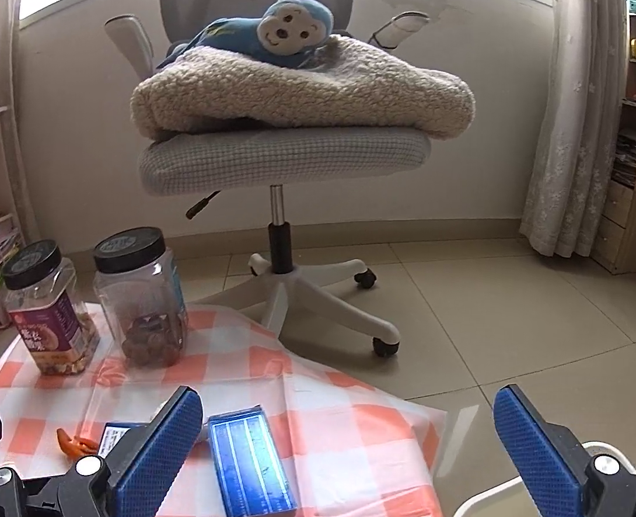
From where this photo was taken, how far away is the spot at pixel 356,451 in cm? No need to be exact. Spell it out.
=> thirty-one centimetres
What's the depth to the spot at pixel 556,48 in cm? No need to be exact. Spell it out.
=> ninety-one centimetres
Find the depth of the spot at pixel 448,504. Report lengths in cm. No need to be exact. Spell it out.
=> forty-six centimetres
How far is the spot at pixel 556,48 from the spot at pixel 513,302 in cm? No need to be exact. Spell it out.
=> ninety-three centimetres
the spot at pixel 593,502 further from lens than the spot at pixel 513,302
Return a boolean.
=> false
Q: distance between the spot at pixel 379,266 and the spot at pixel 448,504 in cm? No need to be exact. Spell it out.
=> eighty-four centimetres
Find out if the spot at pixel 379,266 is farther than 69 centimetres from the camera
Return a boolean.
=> true
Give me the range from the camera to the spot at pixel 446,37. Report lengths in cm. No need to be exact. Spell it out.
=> one hundred six centimetres
